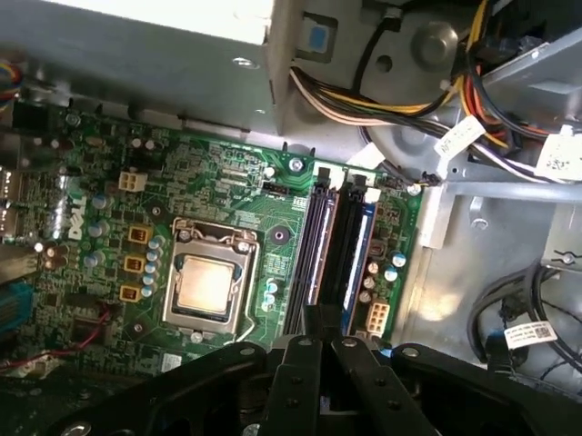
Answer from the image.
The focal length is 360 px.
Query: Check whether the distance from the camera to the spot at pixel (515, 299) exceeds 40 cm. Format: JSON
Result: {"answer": false}
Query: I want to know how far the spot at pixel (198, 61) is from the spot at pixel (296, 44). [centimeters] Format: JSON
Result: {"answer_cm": 14.1}
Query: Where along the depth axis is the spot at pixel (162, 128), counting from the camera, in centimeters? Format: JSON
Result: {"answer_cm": 20.9}
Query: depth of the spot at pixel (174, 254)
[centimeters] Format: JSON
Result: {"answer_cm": 21.4}
